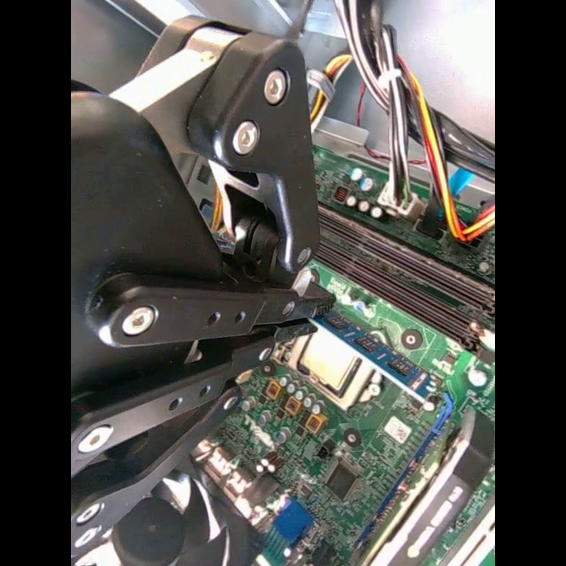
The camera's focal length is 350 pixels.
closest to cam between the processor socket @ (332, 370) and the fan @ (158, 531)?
fan
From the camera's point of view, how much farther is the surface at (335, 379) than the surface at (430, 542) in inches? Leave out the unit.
3.5
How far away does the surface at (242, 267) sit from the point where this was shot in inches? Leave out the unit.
4.6
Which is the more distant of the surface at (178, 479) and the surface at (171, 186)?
surface at (178, 479)
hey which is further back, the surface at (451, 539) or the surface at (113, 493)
surface at (451, 539)
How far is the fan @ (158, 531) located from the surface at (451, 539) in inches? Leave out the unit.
6.2
